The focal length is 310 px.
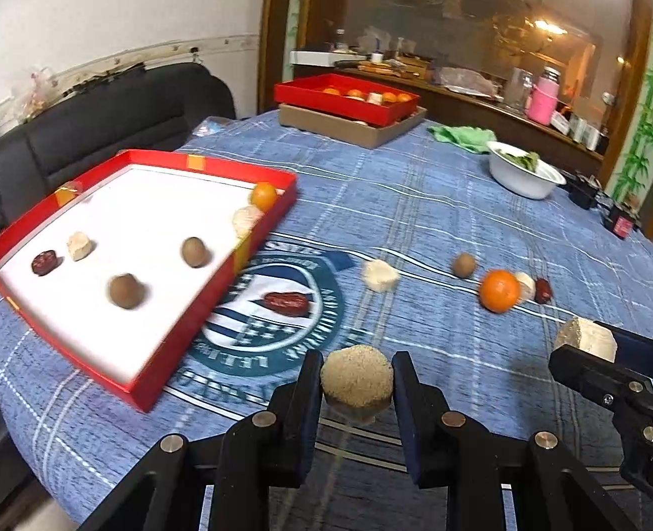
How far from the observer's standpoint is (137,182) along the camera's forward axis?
0.33 meters

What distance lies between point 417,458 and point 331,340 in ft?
0.43

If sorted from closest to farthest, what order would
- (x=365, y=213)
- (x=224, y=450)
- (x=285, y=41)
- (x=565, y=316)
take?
(x=224, y=450) → (x=565, y=316) → (x=365, y=213) → (x=285, y=41)

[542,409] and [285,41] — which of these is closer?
[542,409]

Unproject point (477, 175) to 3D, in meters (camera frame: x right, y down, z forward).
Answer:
(0.245, -0.152, 0.450)

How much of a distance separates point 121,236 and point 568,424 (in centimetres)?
39.5

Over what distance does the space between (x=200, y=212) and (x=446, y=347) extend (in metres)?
0.25

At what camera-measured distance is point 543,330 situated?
0.680 feet

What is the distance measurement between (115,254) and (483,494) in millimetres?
288

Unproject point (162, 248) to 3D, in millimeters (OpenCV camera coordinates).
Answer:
(-140, -16, 237)

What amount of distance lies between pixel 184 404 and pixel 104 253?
16.5 cm

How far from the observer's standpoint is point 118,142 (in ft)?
2.89

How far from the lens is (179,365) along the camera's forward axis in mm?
168

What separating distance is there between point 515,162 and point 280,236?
0.40m

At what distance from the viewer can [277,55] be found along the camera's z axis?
124.6cm

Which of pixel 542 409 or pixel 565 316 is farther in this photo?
pixel 565 316

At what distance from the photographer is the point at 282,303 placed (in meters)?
0.20

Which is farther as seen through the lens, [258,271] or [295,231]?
[295,231]

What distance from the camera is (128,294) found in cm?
18.3

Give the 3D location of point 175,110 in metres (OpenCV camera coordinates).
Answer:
(-0.622, -0.632, 1.029)

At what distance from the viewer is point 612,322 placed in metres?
0.21

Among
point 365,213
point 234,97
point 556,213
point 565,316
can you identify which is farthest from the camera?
point 234,97

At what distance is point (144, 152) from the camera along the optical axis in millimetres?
346
